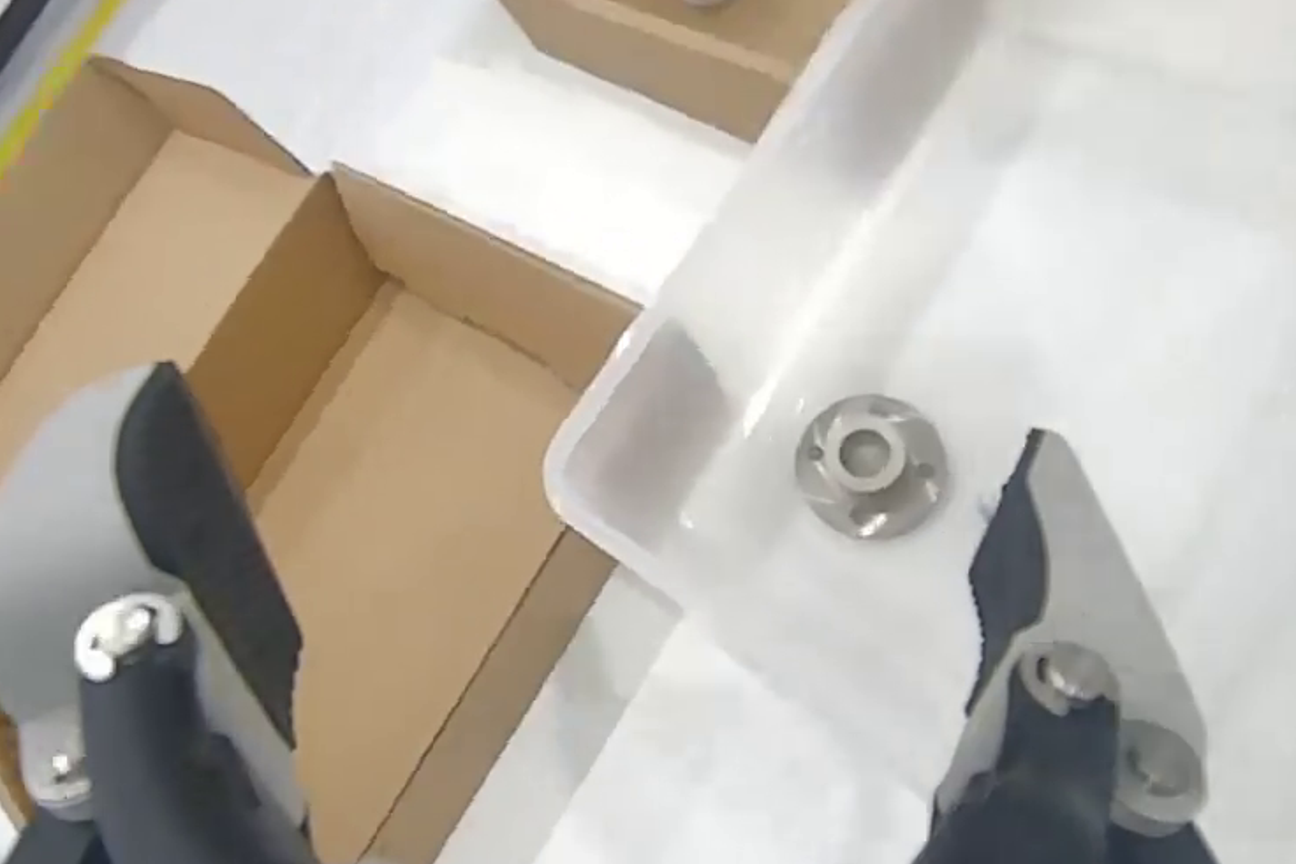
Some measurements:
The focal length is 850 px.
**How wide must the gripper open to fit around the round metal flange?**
about 5.5 cm

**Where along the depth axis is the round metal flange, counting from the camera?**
about 31.3 cm

